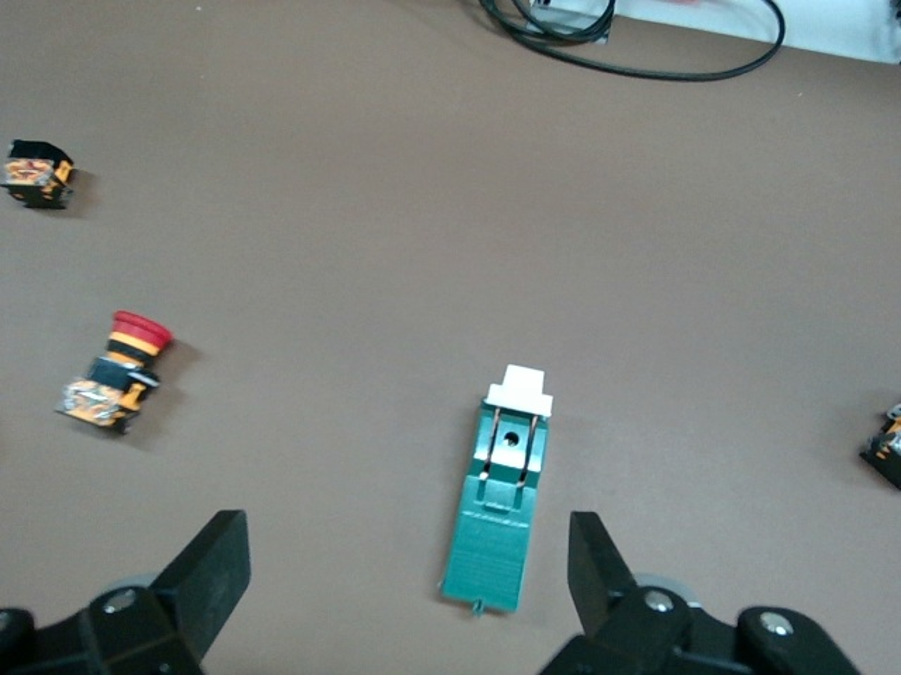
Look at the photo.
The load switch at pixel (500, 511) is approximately 4.3 cm in width.
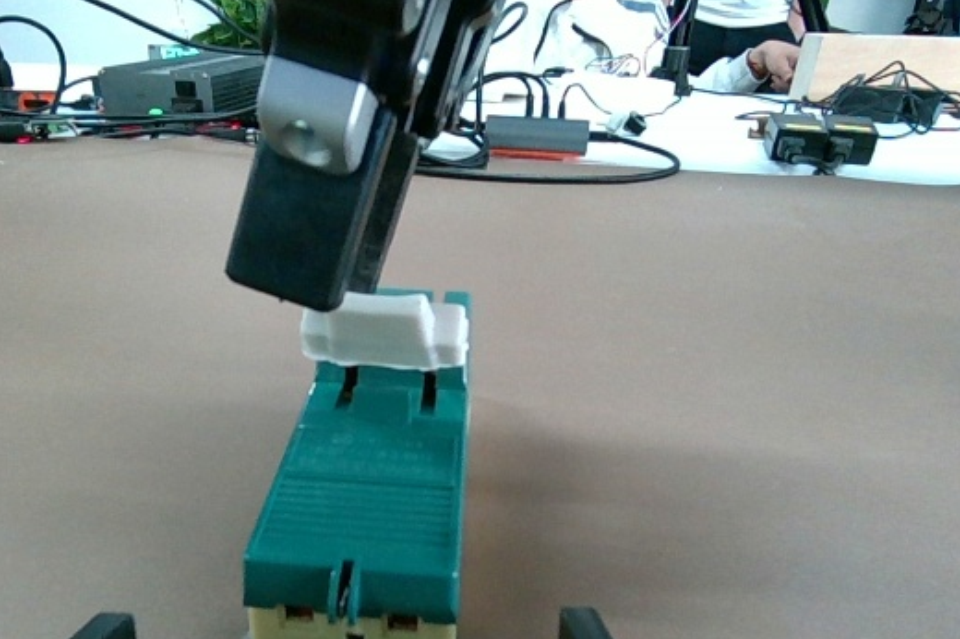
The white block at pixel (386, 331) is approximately 1.9 cm in width.
